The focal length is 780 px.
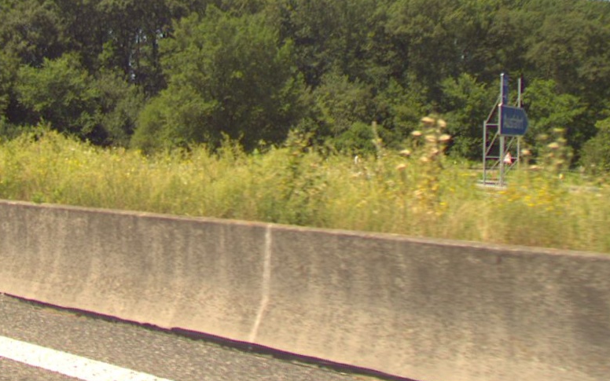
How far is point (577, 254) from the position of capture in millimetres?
4470

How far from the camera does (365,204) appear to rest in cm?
540

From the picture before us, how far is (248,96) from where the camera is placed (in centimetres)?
5080

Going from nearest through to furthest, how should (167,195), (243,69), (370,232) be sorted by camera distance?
(370,232)
(167,195)
(243,69)

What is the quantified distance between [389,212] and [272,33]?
4589cm

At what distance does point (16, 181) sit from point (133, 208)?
153 cm

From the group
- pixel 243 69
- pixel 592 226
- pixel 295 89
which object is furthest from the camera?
pixel 295 89

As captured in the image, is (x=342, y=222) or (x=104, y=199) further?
(x=104, y=199)

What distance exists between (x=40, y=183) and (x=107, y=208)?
0.94 metres

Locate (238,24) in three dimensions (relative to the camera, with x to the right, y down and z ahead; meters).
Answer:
(-4.20, -10.32, 49.87)

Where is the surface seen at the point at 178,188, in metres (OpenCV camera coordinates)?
(-1.15, -0.01, 7.12)

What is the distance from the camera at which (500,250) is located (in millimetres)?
4604

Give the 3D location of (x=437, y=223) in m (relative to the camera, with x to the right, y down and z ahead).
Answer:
(0.81, 0.19, 5.31)

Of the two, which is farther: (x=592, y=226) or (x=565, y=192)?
(x=565, y=192)

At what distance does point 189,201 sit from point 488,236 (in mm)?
2370

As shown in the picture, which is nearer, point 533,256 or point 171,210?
point 533,256

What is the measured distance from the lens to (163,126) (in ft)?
201

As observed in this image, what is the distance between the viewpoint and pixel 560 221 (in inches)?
191

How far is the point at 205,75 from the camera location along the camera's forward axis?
4931 centimetres

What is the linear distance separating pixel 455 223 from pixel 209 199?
185 centimetres

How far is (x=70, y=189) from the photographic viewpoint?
7.20m

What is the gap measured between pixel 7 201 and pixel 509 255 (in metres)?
4.11

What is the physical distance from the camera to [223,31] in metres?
48.9
